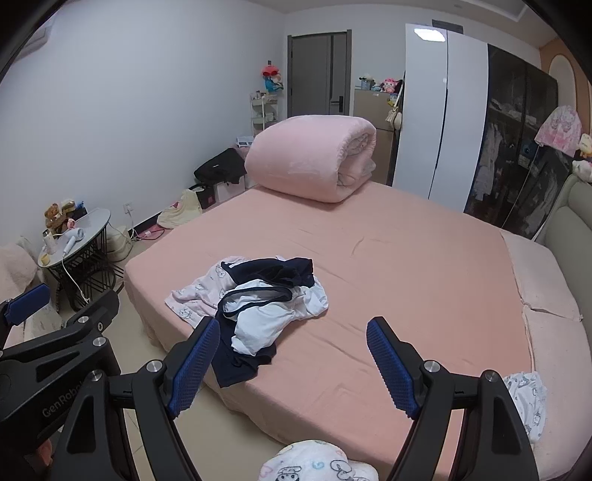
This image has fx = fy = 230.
Operator: What's the depth of point 250,300 in this frame?
Robot: 0.51 m
Operator: How far does the camera sit from point 468,179?
Robot: 1.55 m
Operator: what is distance between point 468,179 and point 258,150
Robot: 1.70 m
Operator: Now find how far point 128,169 is from point 186,178.
Robot: 0.61 m
Operator: Estimate depth: point 128,169.
Robot: 1.49 m
